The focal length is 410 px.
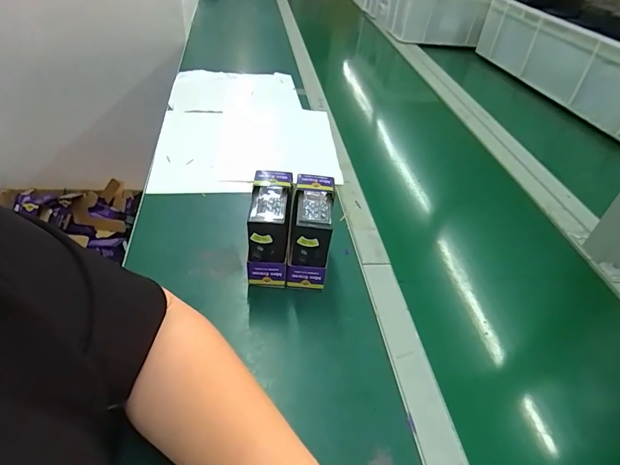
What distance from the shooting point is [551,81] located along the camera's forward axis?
43.28 inches

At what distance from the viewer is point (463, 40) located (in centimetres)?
131.8

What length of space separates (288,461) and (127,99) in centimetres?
149.2

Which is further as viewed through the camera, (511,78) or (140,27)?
(140,27)

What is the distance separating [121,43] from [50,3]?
0.27m

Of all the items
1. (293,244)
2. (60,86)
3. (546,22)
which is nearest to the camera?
(293,244)

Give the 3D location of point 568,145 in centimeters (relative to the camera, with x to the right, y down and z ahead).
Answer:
(65.4, -21.9, 104.6)

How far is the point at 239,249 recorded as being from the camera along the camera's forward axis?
0.53 metres

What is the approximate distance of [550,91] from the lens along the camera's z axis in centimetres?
110.2

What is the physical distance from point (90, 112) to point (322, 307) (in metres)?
1.44

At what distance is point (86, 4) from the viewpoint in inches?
52.86

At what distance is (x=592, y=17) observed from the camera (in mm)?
982

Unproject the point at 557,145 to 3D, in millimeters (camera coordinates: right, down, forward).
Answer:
(646, -228, 1078)

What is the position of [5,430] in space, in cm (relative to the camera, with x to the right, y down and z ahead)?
(-14.3, 9.3, 19.5)

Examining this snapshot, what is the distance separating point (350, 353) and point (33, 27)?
159.9 centimetres

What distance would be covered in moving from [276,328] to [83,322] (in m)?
0.23

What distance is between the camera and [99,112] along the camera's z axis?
1.51 meters

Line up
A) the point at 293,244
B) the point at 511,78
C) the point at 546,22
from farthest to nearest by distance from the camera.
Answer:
the point at 511,78 → the point at 546,22 → the point at 293,244

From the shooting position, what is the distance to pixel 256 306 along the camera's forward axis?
0.48 metres

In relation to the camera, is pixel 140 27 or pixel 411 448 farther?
pixel 140 27

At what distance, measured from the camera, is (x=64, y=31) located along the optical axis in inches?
55.15

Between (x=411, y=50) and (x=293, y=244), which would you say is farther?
(x=411, y=50)

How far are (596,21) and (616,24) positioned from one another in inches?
1.62
